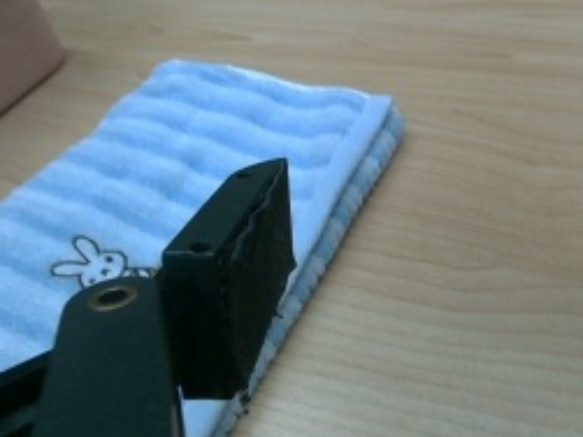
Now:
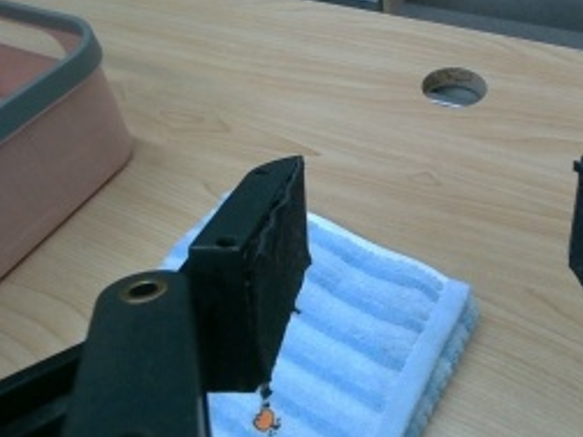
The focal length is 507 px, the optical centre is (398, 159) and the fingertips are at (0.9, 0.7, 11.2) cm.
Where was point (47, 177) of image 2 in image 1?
out of view
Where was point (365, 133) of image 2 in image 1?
[295, 18]
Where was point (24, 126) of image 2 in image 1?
out of view
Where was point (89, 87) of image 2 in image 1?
out of view
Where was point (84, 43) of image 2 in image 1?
out of view
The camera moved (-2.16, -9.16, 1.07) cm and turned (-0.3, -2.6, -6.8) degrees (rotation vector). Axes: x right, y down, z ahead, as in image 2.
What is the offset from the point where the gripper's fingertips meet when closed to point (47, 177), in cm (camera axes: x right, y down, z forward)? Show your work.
Match in image 1: out of view, so can't triangulate
Depth by eye ≈ 27.7 cm
Right of the camera ≈ -19.4 cm
Down from the camera ≈ 1.0 cm
From the fingertips = (right, down, depth) - fingertips = (-19.4, 1.0, 27.7) - (0.9, 0.7, 11.2) = (-20.3, 0.3, 16.5) cm
Is that point where the fingertips would close? no
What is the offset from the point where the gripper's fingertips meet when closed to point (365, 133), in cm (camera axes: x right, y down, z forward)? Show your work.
Match in image 1: (295, 18)
Lens distortion: small
With the camera's turn undone = (295, 18) rotated by (0.3, 2.6, 6.8) degrees = (336, 6)
Parallax in y = 6 - 133 = -127 px
Pixels from centre = 6 - 159 = -153 px
Depth = (focal length * move down - pixels from centre * move ahead) / parallax = (507 * (-9.16) - (-153) * 1.07) / (-127) = (-4644.12 - (-163.71)) / (-127) = -4480.41 / (-127) = 35.3 cm
Right of the camera = (x - centre x) * depth / focal length = (365 - 398) * 35.3 / 507 = -2.3 cm
Down from the camera = (y - centre y) * depth / focal length = (133 - 159) * 35.3 / 507 = -1.8 cm
From the fingertips = (right, down, depth) - fingertips = (-2.3, -1.8, 35.3) - (0.9, 0.7, 11.2) = (-3.2, -2.5, 24.1) cm
Is that point where the fingertips would close? no
